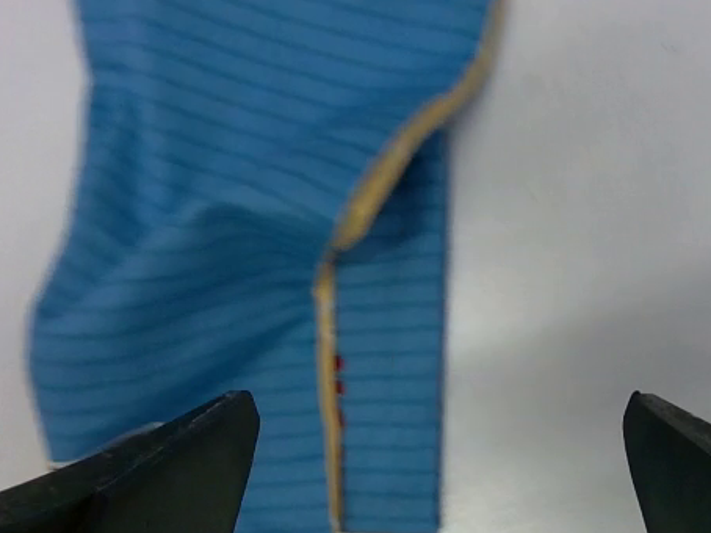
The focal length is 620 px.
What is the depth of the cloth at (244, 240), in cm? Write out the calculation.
Real size ≈ 19.5 cm
Edge pixels: (71, 223), (443, 260)
Size in the image = √((443 − 71)² + (260 − 223)²) = 374 px
Distance from the camera = focal length × real size / size in the image = 620 × 19.5 / 374 = 32.3 cm
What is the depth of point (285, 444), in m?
0.306
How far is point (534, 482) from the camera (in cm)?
29.5
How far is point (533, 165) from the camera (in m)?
0.292
